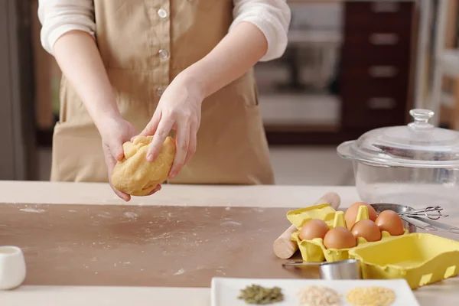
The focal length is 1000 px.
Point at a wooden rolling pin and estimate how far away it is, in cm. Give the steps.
Location: (285, 238)
Endpoints: (275, 255), (336, 193)
Span in the image = √((336 − 275)² + (255 − 193)²) = 87 px
Actual span ≈ 12.4 cm
Depth = focal length × actual span / span in the image = 1000 × 12.4 / 87 = 142.5 cm
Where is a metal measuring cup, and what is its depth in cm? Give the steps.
Location: (332, 268)
Endpoints: (282, 264), (361, 271)
Span in the image = √((361 − 282)² + (271 − 264)²) = 79 px
Actual span ≈ 10.6 cm
Depth = focal length × actual span / span in the image = 1000 × 10.6 / 79 = 134.2 cm
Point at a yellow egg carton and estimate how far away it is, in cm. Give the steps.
Location: (333, 221)
Endpoints: (294, 232), (405, 233)
Span in the image = √((405 − 294)² + (233 − 232)²) = 111 px
Actual span ≈ 16.0 cm
Depth = focal length × actual span / span in the image = 1000 × 16.0 / 111 = 144.1 cm
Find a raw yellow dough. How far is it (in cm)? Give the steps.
Location: (141, 168)
Endpoints: (116, 188), (174, 140)
Span in the image = √((174 − 116)² + (188 − 140)²) = 75 px
Actual span ≈ 11.5 cm
Depth = focal length × actual span / span in the image = 1000 × 11.5 / 75 = 153.3 cm
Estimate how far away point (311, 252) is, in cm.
141.6
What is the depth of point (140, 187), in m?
1.550
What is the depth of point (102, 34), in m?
1.853
